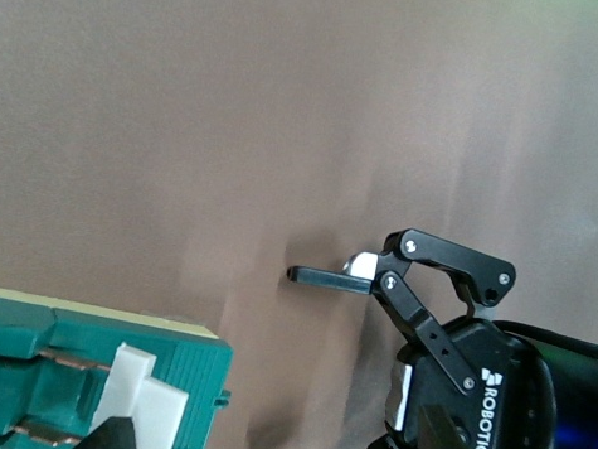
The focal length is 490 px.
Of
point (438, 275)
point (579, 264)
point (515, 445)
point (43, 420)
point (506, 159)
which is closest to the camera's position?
point (43, 420)

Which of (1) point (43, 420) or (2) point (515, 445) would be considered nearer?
(1) point (43, 420)

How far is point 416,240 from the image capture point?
0.216 metres

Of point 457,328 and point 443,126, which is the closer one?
point 457,328

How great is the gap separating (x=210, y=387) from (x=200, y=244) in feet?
0.199

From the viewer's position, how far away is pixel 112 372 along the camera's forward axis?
0.144 m

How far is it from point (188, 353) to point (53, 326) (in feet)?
0.157

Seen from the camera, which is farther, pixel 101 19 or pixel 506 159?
pixel 506 159

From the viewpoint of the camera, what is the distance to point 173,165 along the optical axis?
0.201 meters

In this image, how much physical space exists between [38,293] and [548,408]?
0.205m

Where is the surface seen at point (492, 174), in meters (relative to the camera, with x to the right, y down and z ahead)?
(0.128, -0.033, 0.320)

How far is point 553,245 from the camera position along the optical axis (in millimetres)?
369

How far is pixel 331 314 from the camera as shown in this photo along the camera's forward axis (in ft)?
0.834

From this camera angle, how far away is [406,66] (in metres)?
0.268

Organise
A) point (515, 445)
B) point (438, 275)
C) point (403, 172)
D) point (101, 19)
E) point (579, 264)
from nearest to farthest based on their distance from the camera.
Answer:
point (101, 19) < point (515, 445) < point (403, 172) < point (438, 275) < point (579, 264)

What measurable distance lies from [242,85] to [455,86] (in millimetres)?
143

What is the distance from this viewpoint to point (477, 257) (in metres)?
0.220

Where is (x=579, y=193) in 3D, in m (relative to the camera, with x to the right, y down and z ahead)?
(0.225, -0.025, 0.384)

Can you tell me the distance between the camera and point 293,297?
0.787 feet

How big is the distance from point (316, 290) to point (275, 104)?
0.307ft

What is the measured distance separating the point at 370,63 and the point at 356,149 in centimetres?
4.5

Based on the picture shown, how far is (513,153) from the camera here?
0.330 m

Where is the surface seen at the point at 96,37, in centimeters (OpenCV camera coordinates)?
(-7.5, -6.9, 18.1)
